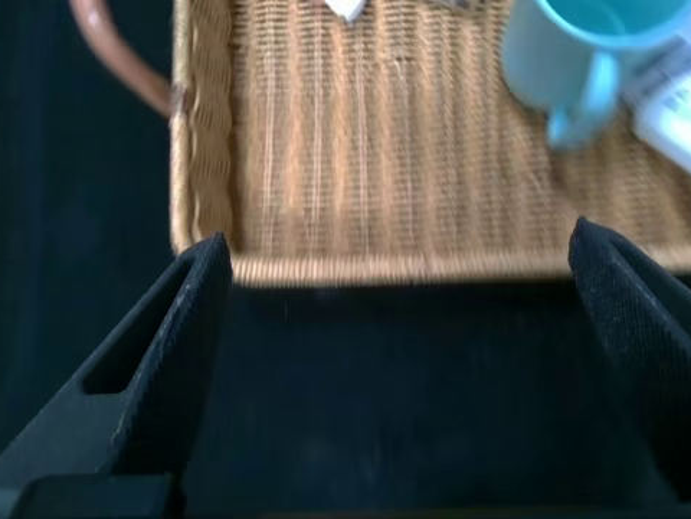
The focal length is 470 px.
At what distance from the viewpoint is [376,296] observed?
29.7 centimetres

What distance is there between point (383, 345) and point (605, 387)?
13.7 centimetres

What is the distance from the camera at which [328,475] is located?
0.29 meters

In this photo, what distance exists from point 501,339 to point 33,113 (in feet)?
1.17

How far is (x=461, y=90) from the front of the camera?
299 mm

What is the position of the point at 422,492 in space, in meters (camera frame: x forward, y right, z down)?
(0.280, 0.047, 0.141)

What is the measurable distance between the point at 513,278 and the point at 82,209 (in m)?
0.29

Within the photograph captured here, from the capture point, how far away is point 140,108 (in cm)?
32.6

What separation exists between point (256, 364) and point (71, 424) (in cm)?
23.5

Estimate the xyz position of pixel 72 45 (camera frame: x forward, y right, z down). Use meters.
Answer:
(0.336, -0.195, -0.153)

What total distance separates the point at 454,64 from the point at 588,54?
11.4 centimetres

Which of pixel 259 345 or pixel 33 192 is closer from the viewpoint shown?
pixel 259 345

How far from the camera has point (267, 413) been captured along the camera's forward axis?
0.975 feet

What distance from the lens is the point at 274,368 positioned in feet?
0.98

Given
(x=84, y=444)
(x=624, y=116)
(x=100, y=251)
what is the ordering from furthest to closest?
1. (x=100, y=251)
2. (x=624, y=116)
3. (x=84, y=444)

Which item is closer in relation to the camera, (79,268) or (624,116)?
(624,116)

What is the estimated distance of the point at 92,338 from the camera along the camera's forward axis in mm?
311

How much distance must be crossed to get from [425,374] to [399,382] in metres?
0.02

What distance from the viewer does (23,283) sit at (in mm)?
321

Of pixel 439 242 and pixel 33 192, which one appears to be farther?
pixel 33 192

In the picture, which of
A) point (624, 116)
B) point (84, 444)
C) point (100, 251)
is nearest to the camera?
point (84, 444)

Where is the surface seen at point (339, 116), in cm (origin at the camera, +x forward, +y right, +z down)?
(30.6, -0.4, -9.4)

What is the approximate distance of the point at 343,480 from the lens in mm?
286
